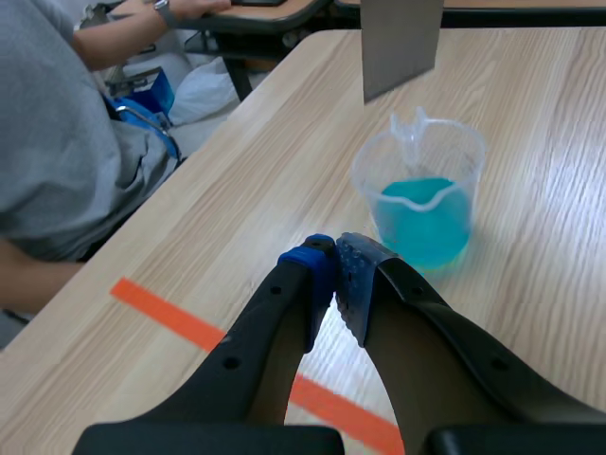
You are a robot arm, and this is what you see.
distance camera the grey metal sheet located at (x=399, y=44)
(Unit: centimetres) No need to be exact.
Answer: 17 cm
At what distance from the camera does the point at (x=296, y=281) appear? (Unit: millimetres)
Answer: 96 mm
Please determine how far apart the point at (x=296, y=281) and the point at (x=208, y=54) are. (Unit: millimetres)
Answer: 1223 mm
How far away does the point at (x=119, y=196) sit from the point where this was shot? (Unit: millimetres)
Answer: 639 mm
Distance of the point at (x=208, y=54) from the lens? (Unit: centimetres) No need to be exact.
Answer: 114 cm
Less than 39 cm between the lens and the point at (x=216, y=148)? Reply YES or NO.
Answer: NO
